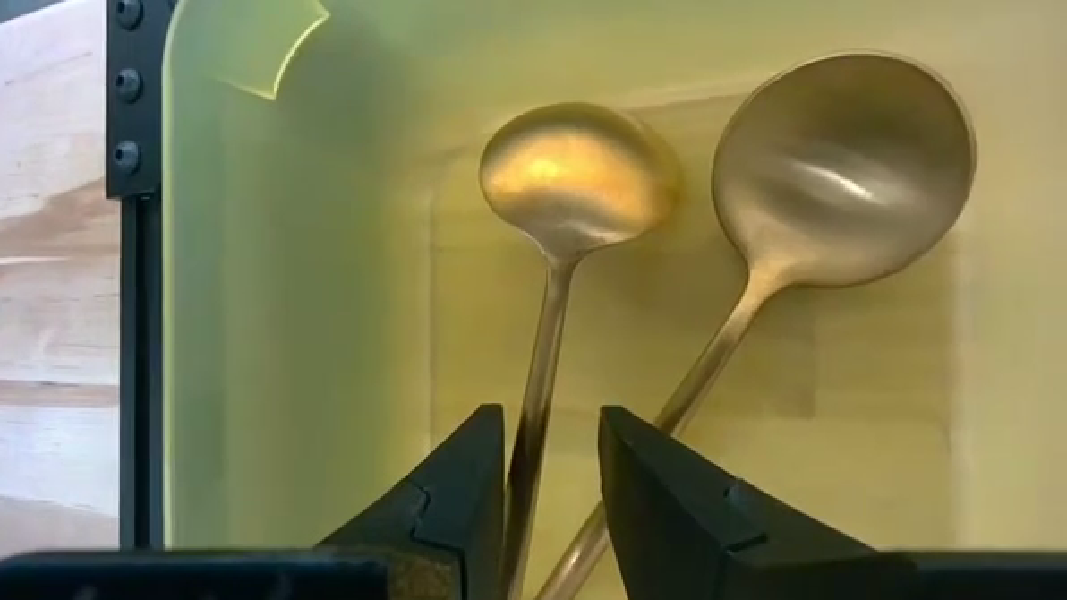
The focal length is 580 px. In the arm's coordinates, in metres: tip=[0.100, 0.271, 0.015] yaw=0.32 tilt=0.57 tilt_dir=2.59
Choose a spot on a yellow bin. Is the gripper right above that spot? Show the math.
Yellow bin: at (353, 285)
Going straight down, the gripper lands at: (580, 420)
Offset right in the picture: about -0.048 m
Offset up in the picture: about 0.031 m
Picture right, in the arm's axes = (cos(yaw), sin(yaw)) = (cos(0.32), sin(0.32)) = (0.949, 0.315)
Picture up, in the arm's axes = (-sin(yaw), cos(yaw)) = (-0.315, 0.949)
Move = offset right * picture right + offset up * picture up = -0.048 * (0.949, 0.315) + 0.031 * (-0.315, 0.949) = (-0.055, 0.014) m
Goal = tip + move = (0.100, 0.271) + (-0.055, 0.014) = (0.045, 0.285) m
Distance to move = sqrt((-0.055)^2 + 0.014^2) = 0.057 m
Lined up (within 0.02 m)? 0.057 >= 0.02, so no
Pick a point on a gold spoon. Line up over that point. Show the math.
Gold spoon: at (845, 149)
Going straight down, the gripper lands at: (580, 420)
Offset right in the picture: about 0.051 m
Offset up in the picture: about 0.045 m
Picture right, in the arm's axes = (cos(yaw), sin(yaw)) = (cos(0.32), sin(0.32)) = (0.949, 0.315)
Picture up, in the arm's axes = (-sin(yaw), cos(yaw)) = (-0.315, 0.949)
Move = offset right * picture right + offset up * picture up = 0.051 * (0.949, 0.315) + 0.045 * (-0.315, 0.949) = (0.034, 0.059) m
Goal = tip + move = (0.100, 0.271) + (0.034, 0.059) = (0.134, 0.330) m
Distance to move = sqrt(0.034^2 + 0.059^2) = 0.068 m
Lined up before moving (within 0.02 m)? 0.068 >= 0.02, so no
